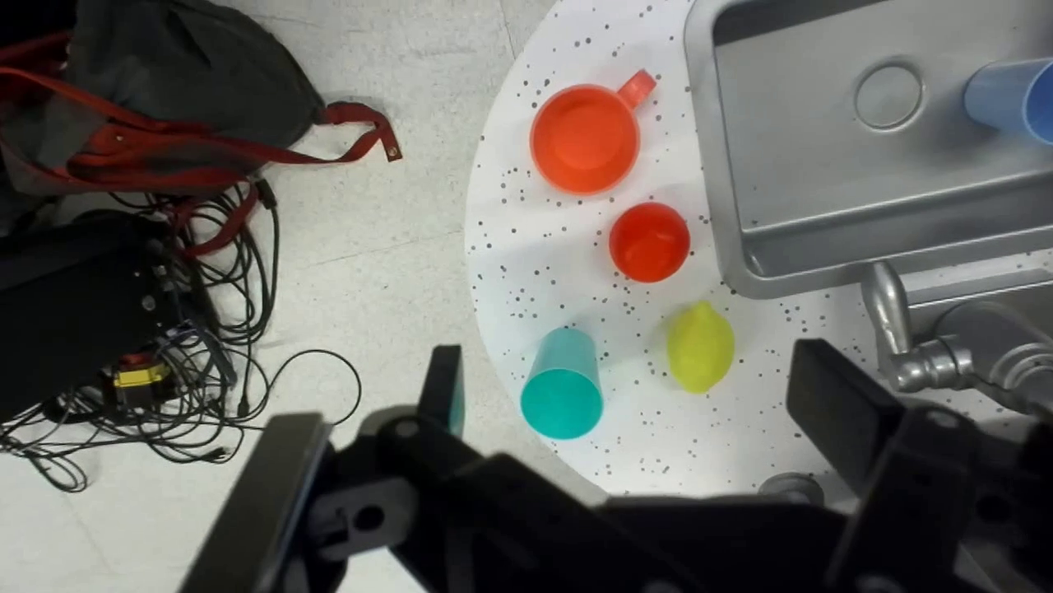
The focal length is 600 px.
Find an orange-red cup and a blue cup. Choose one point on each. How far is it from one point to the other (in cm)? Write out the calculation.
Orange-red cup: pixel (586, 128), depth ~ 32.5 cm
Blue cup: pixel (561, 400), depth ~ 34.1 cm
Difference in the image plane ~ 15.0 cm
Depth difference = 34.1 - 32.5 = 1.6 cm
Straight-line distance = sqrt(difference in the image plane**2 + depth difference**2) = sqrt(15.0**2 + 1.6**2) = 15.1 cm
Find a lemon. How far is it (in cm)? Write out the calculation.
Pixel: (700, 347)
Edge pixels: (672, 374), (726, 320)
Size in pixels = sqrt((726 - 672)**2 + (374 - 320)**2) = 76 px
True size ~ 4.6 cm
Distance from the camera = focal length * true size / size in pixels = 600 * 4.6 / 76 = 36.3 cm
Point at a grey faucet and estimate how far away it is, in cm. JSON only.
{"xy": [985, 351], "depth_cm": 30.3}
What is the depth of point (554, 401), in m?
0.342
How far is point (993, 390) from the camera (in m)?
0.299
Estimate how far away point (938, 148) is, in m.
0.381
